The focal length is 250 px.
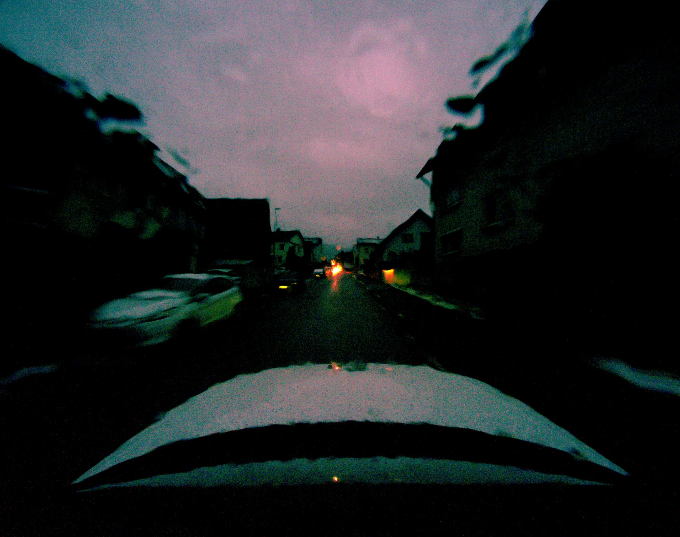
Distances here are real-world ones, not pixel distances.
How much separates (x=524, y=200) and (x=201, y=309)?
32.6 ft

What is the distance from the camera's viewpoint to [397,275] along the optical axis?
67.4 feet

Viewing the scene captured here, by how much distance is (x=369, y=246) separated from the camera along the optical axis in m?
69.0

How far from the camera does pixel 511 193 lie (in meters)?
8.88

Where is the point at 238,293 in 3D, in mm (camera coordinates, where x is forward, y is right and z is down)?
(7713, -3212, 791)

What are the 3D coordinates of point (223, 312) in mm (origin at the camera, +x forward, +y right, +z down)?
(6706, -3193, 1194)

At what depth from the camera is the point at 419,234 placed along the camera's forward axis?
3954 centimetres

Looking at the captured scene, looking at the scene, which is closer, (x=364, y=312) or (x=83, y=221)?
(x=364, y=312)

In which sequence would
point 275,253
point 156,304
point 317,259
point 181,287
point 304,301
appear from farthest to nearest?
point 317,259 > point 275,253 > point 304,301 > point 181,287 > point 156,304

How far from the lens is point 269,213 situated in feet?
82.4

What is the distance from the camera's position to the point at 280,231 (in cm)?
5322

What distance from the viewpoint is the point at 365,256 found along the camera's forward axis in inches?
2706

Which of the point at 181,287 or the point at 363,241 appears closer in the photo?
the point at 181,287

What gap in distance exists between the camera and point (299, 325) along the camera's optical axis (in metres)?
6.93

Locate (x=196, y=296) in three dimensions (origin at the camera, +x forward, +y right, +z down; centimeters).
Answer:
(563, -329, 65)

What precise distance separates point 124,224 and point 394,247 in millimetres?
30619

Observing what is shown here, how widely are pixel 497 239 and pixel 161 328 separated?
10656 millimetres

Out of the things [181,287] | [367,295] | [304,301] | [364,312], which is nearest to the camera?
[181,287]

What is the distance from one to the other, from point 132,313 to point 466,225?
1235cm

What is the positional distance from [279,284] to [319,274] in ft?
76.7

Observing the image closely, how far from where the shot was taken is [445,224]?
46.7ft

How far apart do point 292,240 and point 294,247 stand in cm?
795
